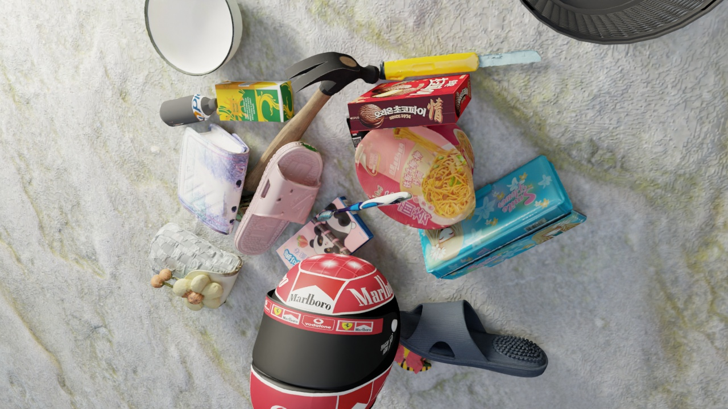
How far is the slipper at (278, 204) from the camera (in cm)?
85.8
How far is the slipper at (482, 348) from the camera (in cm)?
84.8
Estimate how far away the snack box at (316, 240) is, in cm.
88.1
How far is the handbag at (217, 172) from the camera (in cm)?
88.9
